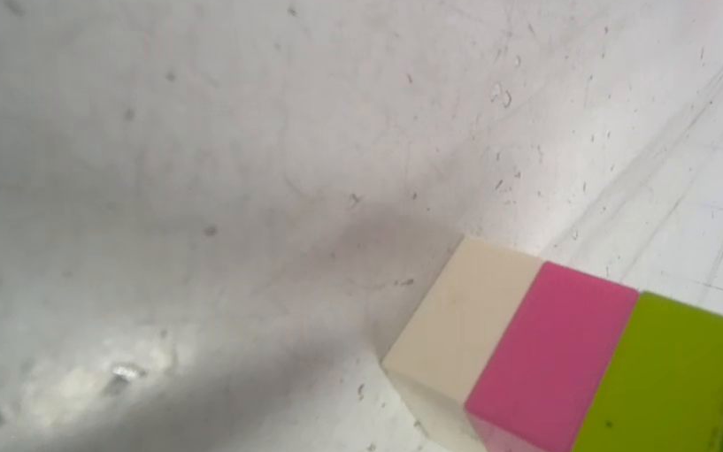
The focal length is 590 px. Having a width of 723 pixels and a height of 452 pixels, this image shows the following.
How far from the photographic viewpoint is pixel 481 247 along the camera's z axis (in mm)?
119

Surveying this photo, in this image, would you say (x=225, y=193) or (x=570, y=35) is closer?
(x=225, y=193)

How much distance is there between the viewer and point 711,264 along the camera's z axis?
1.128ft

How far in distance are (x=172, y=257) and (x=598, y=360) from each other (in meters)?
0.067

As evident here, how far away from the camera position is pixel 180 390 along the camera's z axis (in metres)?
0.081

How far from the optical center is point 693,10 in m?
0.207

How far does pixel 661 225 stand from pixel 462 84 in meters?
0.171

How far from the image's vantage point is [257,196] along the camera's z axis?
0.269ft

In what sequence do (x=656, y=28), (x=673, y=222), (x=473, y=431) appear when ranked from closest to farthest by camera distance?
(x=473, y=431)
(x=656, y=28)
(x=673, y=222)

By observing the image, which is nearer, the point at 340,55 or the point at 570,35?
the point at 340,55

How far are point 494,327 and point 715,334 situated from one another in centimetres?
3.7

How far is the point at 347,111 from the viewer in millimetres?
90

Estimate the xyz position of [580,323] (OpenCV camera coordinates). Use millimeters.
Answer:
(39, 16, 101)

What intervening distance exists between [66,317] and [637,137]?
0.179 meters

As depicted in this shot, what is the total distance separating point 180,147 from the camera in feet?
0.237

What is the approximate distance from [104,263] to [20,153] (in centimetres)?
1.4

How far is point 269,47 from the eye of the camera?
3.04 inches

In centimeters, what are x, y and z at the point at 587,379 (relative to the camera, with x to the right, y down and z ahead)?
(3.8, 2.4, 9.5)

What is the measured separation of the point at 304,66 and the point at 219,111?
14 millimetres

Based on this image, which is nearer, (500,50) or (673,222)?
(500,50)

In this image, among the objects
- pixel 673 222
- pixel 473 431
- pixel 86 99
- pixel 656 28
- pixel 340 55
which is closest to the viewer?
pixel 86 99

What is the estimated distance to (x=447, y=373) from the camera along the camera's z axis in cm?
10.6

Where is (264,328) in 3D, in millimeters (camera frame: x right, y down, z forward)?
(-13, 14, 89)
